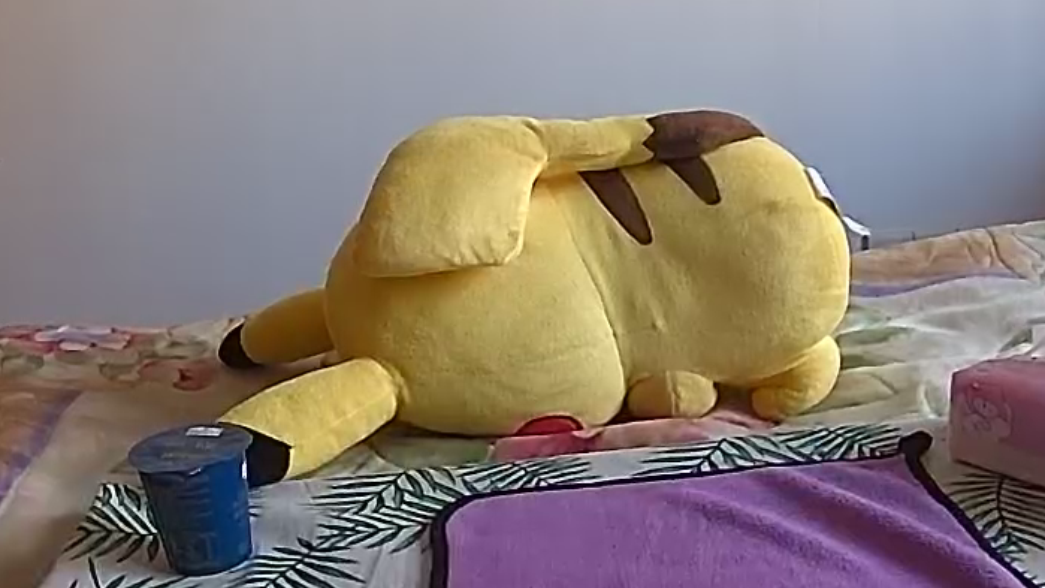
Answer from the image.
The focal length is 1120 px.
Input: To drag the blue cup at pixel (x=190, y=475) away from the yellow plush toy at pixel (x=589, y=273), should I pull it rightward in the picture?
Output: no
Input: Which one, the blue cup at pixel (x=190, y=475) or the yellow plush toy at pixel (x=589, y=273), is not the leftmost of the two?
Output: the yellow plush toy
